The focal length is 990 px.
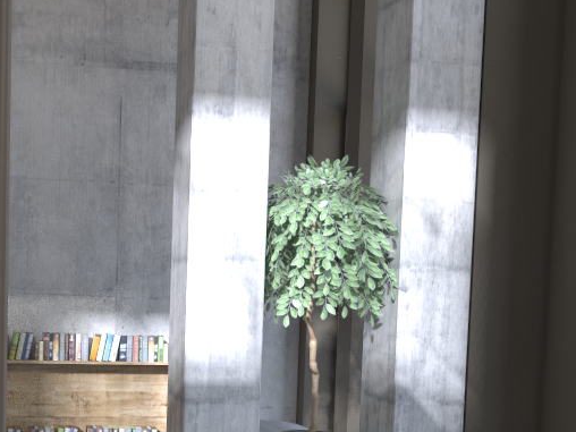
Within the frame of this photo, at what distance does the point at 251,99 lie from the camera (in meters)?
5.17

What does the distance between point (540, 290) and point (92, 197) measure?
4.07 metres

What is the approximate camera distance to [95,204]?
828 cm

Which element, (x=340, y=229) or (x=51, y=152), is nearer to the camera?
(x=340, y=229)

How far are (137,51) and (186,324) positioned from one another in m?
3.99

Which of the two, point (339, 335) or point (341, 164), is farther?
point (339, 335)

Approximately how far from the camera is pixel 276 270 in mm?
5238

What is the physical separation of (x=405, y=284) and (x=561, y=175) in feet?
3.36

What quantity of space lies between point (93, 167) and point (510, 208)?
12.9 ft

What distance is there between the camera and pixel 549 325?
554 cm

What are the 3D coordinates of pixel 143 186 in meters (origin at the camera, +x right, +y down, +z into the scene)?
(-1.22, -0.25, 8.41)

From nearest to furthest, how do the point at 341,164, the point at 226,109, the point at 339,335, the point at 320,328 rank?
the point at 226,109 < the point at 341,164 < the point at 339,335 < the point at 320,328

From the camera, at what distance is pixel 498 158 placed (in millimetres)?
5545

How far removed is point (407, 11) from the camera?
550 centimetres

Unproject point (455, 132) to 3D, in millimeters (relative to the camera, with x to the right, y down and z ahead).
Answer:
(875, -430, 5484)

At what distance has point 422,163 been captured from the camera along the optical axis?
5.42 m

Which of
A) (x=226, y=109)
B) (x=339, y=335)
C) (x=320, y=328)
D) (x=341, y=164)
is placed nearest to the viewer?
(x=226, y=109)

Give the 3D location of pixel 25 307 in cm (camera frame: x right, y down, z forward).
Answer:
(-217, 75, 807)

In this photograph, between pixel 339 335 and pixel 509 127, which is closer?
pixel 509 127

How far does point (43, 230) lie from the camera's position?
8.15 metres

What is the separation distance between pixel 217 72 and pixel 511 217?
1.78m

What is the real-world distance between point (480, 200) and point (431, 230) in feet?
1.05

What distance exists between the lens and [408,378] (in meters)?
5.35
